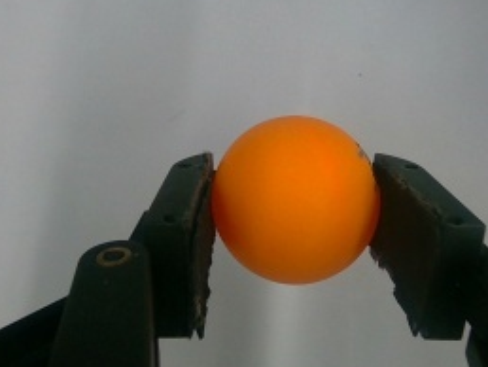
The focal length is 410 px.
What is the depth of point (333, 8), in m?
0.204
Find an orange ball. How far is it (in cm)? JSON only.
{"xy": [294, 186], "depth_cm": 7.6}
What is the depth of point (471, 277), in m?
0.067
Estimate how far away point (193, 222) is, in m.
0.074
